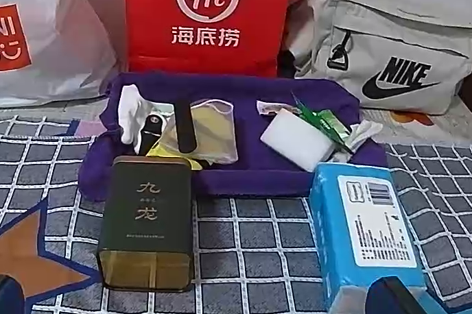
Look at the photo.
**Would shoving the white glove leftward bring it closer to the middle of the picture?**
no

**To bring the Miniso plastic bag located at column 9, row 6 to the middle of the view, should the image content be dragged right or left?**
right

**To make 'the grey Nike pouch is ___ the camera than the blue tissue pack' true, which would you put in the blank, farther from or closer to?**
farther from

**Tap the blue tissue pack on its side nearest the white glove. Does it scoot left or right as the camera sees it?**
right

**Which direction, right or left, would you tug the blue tissue pack to get it farther from the middle of the image?**
right

